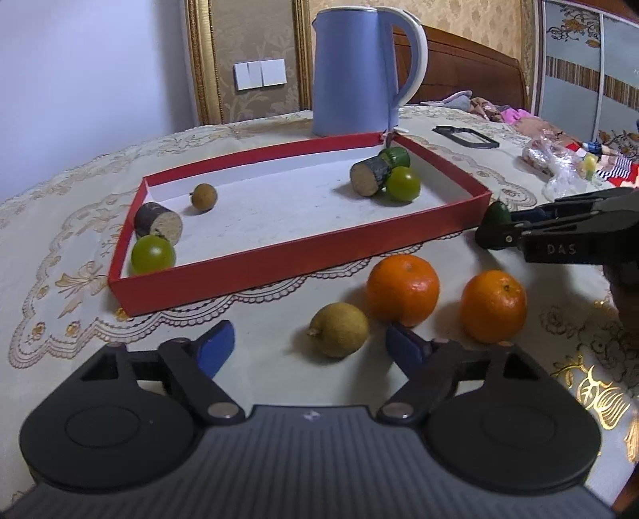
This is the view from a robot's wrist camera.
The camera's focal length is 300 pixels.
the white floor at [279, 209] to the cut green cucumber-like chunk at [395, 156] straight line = 145 mm
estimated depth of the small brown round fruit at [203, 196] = 269 mm
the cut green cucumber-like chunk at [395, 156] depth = 312 mm
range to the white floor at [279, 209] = 277 mm
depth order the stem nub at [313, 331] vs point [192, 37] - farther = point [192, 37]
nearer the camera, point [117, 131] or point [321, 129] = point [321, 129]
